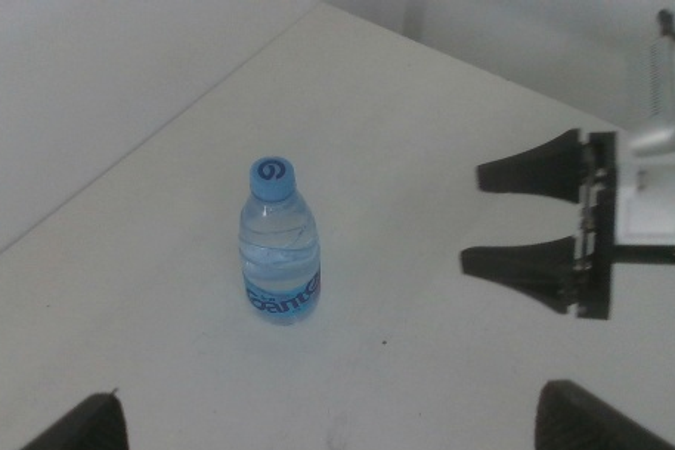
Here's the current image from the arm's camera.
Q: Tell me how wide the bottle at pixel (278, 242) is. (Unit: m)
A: 0.063 meters, roughly.
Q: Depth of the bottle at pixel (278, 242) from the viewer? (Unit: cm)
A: Close to 48.5 centimeters.
